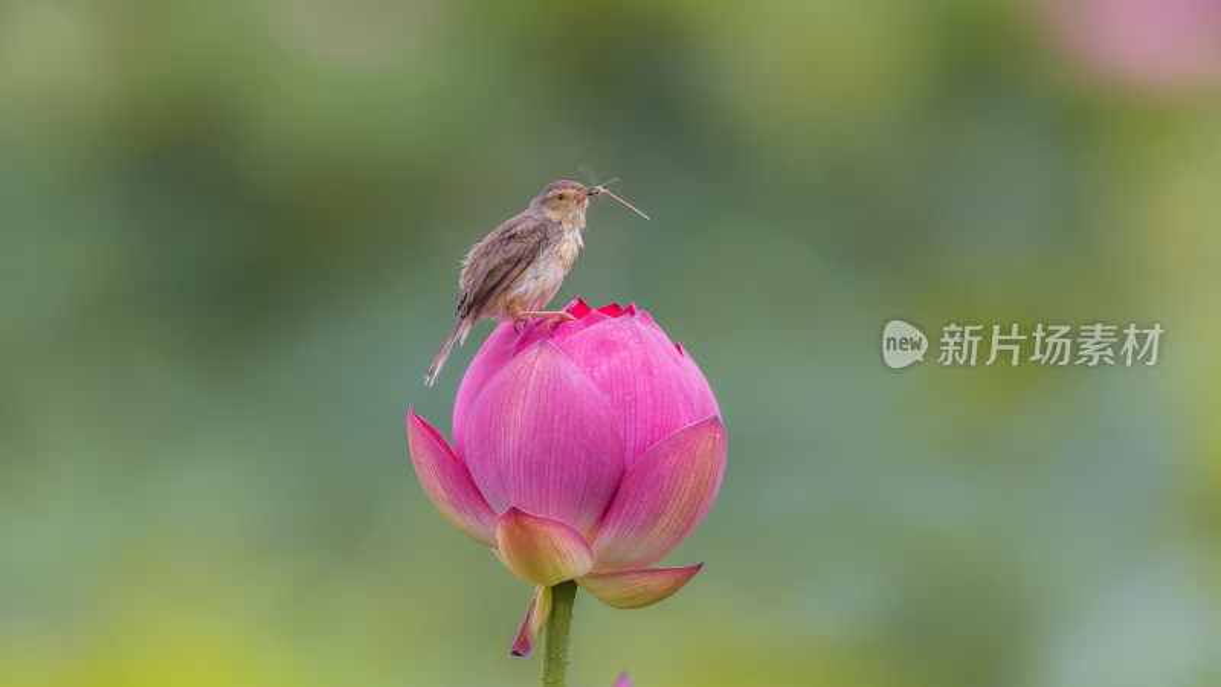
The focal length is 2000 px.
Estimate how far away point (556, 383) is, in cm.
73.0
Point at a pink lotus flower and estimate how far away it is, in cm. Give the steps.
Pixel: (579, 455)
Opposite edges: (527, 654), (600, 309)
Apparent size = sqrt((600 - 527)^2 + (654 - 309)^2) = 353 px
Real size ≈ 12.9 cm
Distance from the camera = focal length * real size / apparent size = 2000 * 12.9 / 353 = 73.1 cm
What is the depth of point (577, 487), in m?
0.73
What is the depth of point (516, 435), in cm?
72.7
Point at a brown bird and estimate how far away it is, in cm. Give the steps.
Pixel: (522, 264)
Opposite edges: (425, 383), (592, 187)
Apparent size = sqrt((592 - 425)^2 + (383 - 187)^2) = 257 px
Real size ≈ 12.3 cm
Distance from the camera = focal length * real size / apparent size = 2000 * 12.3 / 257 = 95.7 cm
